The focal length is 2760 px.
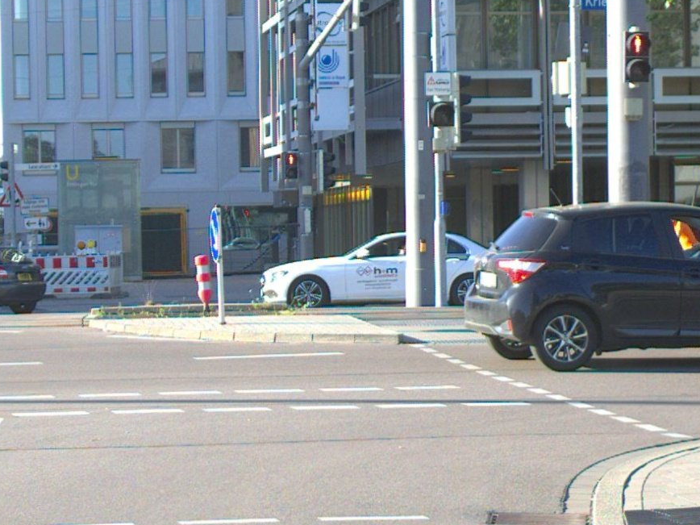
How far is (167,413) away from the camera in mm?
20438

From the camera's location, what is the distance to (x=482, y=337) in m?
24.8

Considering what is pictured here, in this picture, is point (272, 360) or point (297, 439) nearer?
point (297, 439)

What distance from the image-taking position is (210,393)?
22.7 metres

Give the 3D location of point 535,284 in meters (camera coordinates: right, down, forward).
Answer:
(1.66, 0.19, 24.82)

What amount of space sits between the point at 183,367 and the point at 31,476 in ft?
32.1

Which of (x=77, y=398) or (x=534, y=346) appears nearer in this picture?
(x=77, y=398)

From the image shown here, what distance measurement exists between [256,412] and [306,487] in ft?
17.7

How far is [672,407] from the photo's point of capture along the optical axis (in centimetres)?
2131

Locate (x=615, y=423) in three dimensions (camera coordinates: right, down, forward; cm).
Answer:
(189, 114, 1972)

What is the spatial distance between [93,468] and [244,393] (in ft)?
21.0

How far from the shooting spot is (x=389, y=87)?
67004 millimetres

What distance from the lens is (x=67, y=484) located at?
50.2 ft

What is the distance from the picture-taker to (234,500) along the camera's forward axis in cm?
1442

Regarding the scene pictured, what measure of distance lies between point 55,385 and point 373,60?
43687mm

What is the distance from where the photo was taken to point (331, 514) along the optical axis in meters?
13.8

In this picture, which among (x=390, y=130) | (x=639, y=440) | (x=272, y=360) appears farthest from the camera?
(x=390, y=130)

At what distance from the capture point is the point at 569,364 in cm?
2554

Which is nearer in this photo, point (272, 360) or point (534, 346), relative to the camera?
point (534, 346)

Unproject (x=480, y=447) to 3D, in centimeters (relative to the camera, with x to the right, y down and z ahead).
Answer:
(84, 119, 1790)

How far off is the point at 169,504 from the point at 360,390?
879 cm

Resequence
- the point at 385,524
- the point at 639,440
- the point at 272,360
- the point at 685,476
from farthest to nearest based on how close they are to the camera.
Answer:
the point at 272,360
the point at 639,440
the point at 685,476
the point at 385,524

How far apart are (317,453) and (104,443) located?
1.70 m
